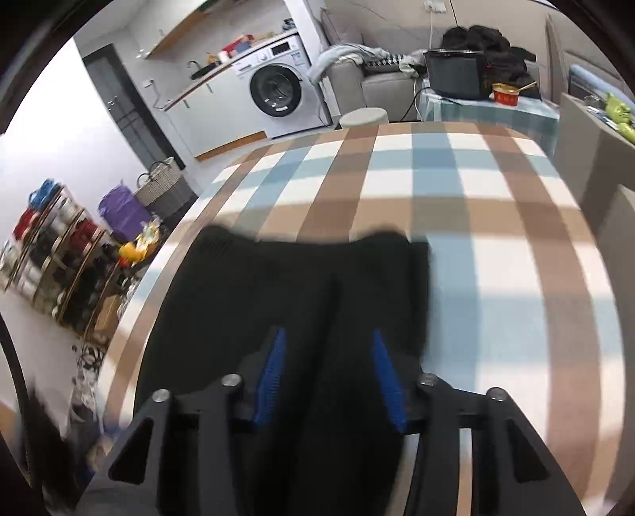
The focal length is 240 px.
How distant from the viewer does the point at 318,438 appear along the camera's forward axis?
0.143 m

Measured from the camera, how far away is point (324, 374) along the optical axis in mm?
171

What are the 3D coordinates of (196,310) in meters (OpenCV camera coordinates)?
(-0.141, 0.039, 0.235)

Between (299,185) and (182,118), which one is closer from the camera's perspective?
(299,185)

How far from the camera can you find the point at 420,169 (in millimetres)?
316

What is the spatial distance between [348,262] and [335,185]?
0.602 feet

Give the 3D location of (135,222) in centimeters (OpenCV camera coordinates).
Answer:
(-135.6, -37.1, 130.8)

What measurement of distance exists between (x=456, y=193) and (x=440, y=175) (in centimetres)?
4.6

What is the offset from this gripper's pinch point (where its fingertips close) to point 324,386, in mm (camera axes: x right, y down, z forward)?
(-3, 45, 36)

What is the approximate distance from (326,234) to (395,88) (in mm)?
1549

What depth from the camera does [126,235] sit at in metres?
1.261

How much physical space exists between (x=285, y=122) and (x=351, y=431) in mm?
2387

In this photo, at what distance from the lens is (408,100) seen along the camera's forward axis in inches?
48.47

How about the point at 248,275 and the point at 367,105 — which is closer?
the point at 248,275

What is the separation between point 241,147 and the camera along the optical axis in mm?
2251

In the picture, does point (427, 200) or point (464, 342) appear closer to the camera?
point (464, 342)

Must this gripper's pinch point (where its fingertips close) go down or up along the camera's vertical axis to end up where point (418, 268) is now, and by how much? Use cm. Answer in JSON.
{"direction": "up", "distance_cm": 4.1}

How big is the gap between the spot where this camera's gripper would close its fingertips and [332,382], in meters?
0.057

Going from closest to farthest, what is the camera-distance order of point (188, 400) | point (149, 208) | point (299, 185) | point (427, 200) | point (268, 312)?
1. point (188, 400)
2. point (268, 312)
3. point (427, 200)
4. point (299, 185)
5. point (149, 208)

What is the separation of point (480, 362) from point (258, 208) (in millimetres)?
386

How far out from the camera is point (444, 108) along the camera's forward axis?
28.34 inches

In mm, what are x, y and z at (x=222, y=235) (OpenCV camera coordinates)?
(-133, -49, 288)

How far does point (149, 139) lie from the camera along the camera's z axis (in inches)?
81.86

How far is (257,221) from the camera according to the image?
0.369 metres

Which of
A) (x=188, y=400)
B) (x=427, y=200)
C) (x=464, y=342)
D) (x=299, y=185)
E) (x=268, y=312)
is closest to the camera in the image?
(x=188, y=400)

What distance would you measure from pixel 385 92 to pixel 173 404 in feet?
5.889

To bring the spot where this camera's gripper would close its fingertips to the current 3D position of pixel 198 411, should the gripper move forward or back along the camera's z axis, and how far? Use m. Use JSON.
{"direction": "back", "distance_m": 0.068}
